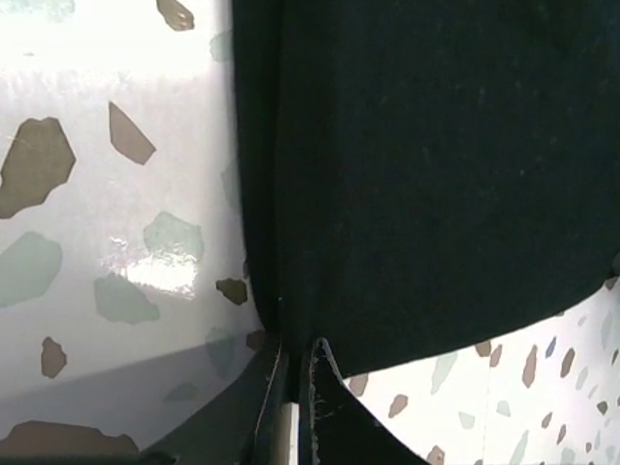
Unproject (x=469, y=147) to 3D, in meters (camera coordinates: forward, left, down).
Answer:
(0.186, -0.054, -0.029)

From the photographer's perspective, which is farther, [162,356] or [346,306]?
[346,306]

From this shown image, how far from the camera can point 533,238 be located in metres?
0.223

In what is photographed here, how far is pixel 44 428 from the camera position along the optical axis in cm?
11.4

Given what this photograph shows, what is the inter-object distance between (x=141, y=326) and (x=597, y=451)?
0.311 m

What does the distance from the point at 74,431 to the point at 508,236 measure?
161 millimetres

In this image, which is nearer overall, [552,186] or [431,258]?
[431,258]

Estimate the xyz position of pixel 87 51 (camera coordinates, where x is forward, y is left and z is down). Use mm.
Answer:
(110, 43, -35)

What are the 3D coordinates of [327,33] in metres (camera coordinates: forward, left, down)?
(0.139, -0.004, -0.049)

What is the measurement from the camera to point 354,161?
153 mm

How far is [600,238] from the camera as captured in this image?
25.8cm

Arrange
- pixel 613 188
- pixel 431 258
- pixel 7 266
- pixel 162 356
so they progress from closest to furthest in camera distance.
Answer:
pixel 7 266 < pixel 162 356 < pixel 431 258 < pixel 613 188

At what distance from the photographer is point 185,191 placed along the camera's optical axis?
12.7 centimetres

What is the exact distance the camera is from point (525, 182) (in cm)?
21.1

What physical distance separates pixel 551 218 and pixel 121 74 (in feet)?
0.595

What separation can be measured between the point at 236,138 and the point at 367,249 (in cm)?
5.1

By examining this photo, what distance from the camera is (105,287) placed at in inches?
4.67

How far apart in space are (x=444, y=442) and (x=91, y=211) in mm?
163

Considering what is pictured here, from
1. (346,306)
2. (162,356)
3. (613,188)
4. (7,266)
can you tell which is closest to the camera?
(7,266)

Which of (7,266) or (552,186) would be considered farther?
(552,186)

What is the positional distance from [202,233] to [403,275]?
0.227ft

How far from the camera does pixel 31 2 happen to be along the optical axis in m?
0.103

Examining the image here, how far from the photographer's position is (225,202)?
0.134m
